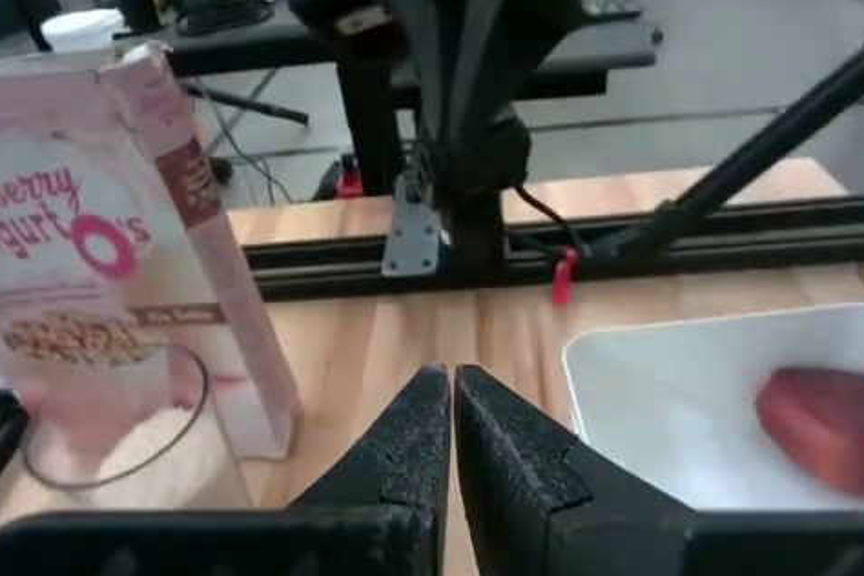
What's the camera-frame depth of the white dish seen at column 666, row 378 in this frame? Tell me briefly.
I'd estimate 0.365 m.

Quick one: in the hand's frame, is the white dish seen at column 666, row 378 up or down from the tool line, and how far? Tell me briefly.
Go 0.122 m down.

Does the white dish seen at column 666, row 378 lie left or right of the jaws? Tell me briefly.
From what I can see, right.

